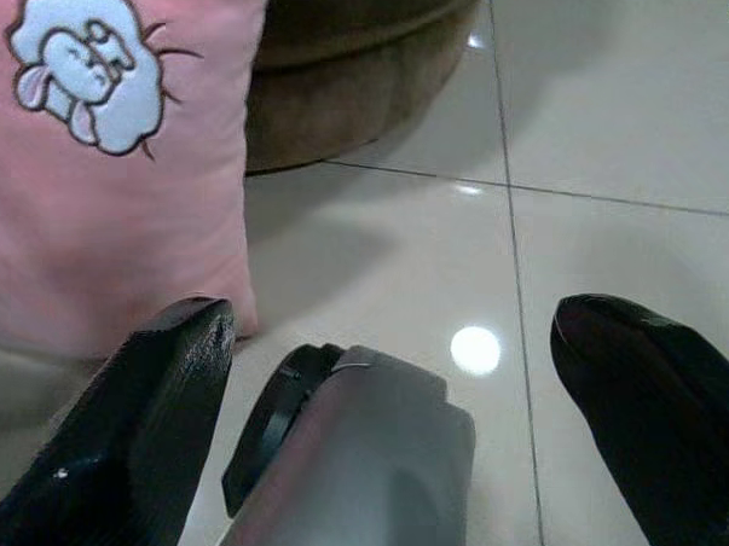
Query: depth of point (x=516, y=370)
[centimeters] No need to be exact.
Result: 52 cm
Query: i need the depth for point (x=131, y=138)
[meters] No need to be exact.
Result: 0.27 m
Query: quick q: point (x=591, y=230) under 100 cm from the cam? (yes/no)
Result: Yes
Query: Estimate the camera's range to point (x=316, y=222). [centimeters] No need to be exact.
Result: 58 cm
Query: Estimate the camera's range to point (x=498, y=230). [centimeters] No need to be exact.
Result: 61 cm
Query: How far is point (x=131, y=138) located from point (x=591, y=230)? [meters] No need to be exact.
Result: 0.55 m
